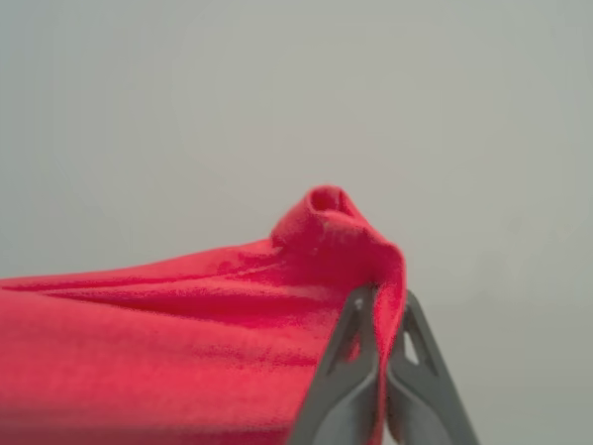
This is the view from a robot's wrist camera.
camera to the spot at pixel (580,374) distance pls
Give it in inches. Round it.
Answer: 16
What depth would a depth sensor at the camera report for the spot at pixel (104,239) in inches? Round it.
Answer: 17
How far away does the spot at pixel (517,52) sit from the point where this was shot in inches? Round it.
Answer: 12
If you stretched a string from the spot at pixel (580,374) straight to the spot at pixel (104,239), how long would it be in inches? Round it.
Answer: 17
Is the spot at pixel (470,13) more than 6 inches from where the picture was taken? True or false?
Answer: True.
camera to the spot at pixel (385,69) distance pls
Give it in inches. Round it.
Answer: 13
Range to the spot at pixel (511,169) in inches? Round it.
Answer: 13
